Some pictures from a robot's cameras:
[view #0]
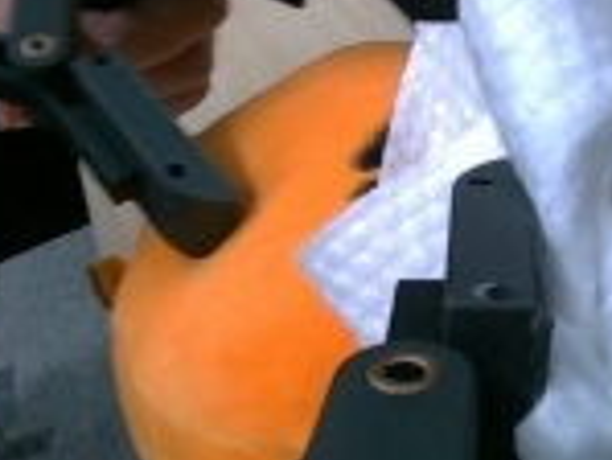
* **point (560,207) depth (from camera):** 88 mm
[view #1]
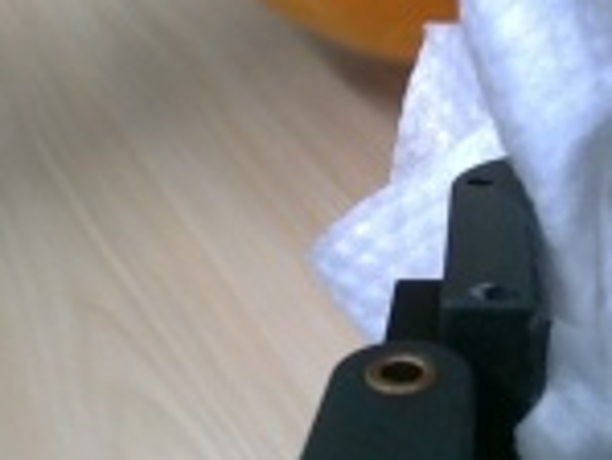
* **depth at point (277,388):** 225 mm
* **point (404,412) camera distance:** 66 mm
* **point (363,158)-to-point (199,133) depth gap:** 43 mm
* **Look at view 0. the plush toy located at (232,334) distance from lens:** 138 mm
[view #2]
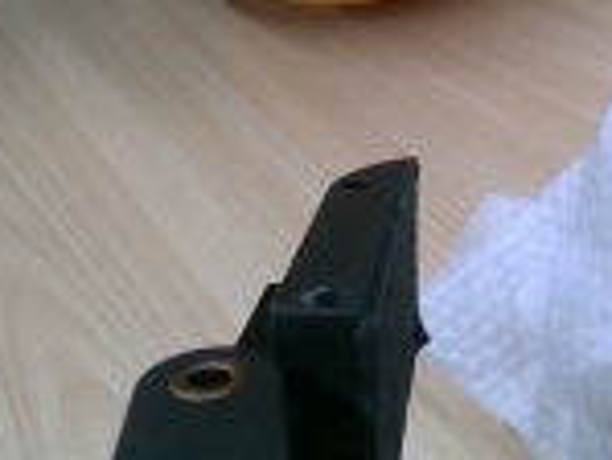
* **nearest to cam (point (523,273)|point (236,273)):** point (523,273)
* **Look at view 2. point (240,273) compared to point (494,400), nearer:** point (494,400)
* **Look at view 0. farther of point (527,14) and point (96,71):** point (96,71)
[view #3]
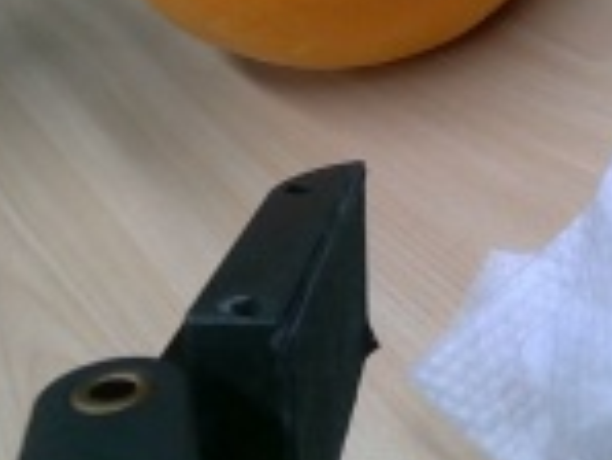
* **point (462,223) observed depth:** 219 mm
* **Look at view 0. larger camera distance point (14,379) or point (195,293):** point (14,379)
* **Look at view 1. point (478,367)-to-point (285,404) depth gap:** 145 mm
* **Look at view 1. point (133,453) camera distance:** 232 mm
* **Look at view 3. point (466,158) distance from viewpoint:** 232 mm
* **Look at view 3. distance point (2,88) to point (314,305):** 318 mm
